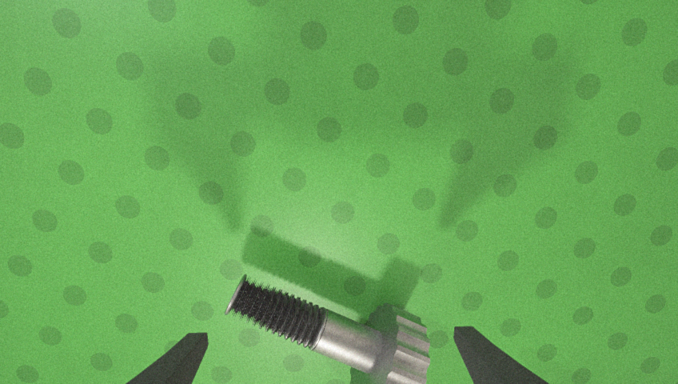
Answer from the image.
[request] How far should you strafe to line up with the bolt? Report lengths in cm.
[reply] Right by 0.4 centimeters
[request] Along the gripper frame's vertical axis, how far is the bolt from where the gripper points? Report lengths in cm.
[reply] Down by 1.0 centimeters
